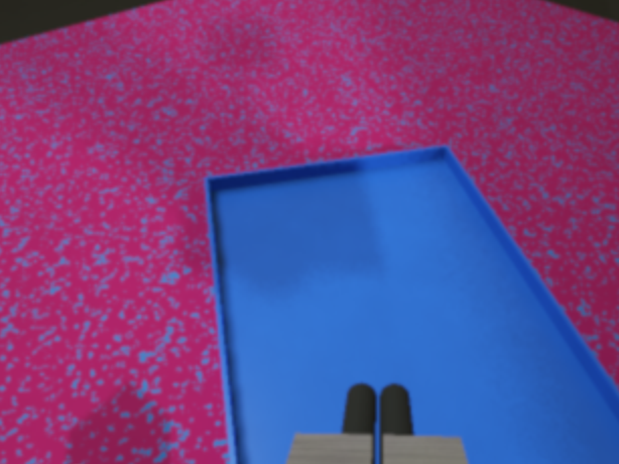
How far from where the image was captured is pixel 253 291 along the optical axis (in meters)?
0.28

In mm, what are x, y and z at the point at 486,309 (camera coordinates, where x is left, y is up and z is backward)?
(-103, -45, -265)

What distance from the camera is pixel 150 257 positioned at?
1.016 feet

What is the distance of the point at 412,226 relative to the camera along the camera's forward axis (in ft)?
1.03

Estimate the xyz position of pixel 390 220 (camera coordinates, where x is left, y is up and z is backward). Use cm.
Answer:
(-5.7, 0.7, -32.0)

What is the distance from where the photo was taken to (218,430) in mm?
230

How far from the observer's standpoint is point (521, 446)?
0.21 m

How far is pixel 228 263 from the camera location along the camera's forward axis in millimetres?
299

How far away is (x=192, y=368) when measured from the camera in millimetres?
254

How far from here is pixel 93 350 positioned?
26.5cm

